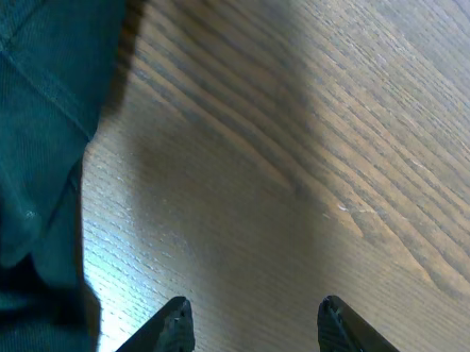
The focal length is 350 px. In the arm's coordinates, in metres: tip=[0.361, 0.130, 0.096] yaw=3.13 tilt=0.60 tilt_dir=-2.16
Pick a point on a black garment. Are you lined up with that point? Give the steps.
Black garment: at (14, 56)
Where the gripper would land if lowered vertically: (188, 258)
Offset right in the picture ≈ -0.073 m
Offset up in the picture ≈ 0.083 m
Picture right, in the arm's axes = (cos(yaw), sin(yaw)) = (cos(3.13), sin(3.13)) = (-1.000, 0.012)
Picture up, in the arm's axes = (-sin(yaw), cos(yaw)) = (-0.012, -1.000)
Move = offset right · picture right + offset up · picture up = -0.073 · (-1.000, 0.012) + 0.083 · (-0.012, -1.000) = (0.072, -0.084) m
Goal = tip + move = (0.361, 0.130) + (0.072, -0.084) = (0.433, 0.046) m
Distance to move = √(0.072² + (-0.084)²) = 0.111 m
Lined up (within 0.02 m)? 0.111 ≥ 0.02, so no
